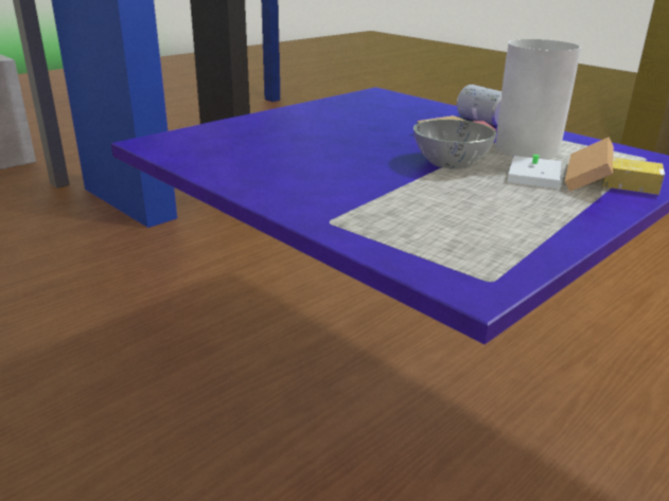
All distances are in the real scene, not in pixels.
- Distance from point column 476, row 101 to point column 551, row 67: 27.5 centimetres
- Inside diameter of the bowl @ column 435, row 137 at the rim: 14.1 centimetres
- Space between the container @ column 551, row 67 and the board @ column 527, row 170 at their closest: 4.3 centimetres
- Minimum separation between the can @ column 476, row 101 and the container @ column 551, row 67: 7.5 centimetres
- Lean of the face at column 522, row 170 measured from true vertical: 89 deg
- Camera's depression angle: 27 deg
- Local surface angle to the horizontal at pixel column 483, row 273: 0 deg
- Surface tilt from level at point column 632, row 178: 90 deg
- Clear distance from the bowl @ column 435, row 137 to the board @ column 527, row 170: 4.6 centimetres
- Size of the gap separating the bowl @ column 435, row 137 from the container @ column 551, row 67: 4.8 centimetres
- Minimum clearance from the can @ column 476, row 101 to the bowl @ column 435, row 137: 17.6 centimetres
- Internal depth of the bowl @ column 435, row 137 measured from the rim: 5.7 centimetres
